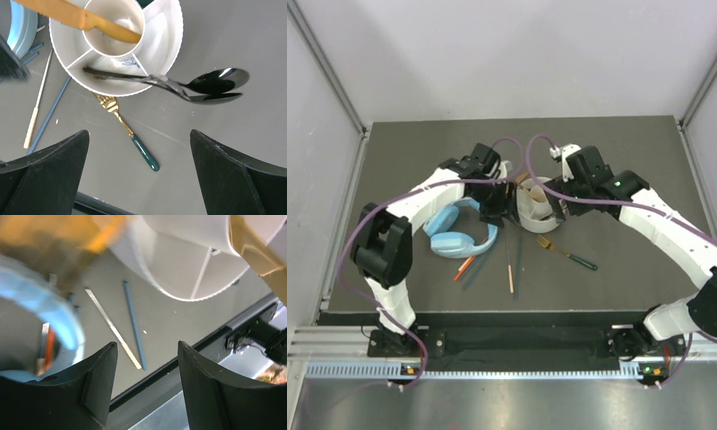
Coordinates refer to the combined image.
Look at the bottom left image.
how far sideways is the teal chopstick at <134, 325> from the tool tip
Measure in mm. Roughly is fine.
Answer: Left 20 millimeters.
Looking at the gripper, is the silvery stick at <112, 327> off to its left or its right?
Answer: Left.
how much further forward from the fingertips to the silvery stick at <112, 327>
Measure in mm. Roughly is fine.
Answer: Approx. 69 millimeters.
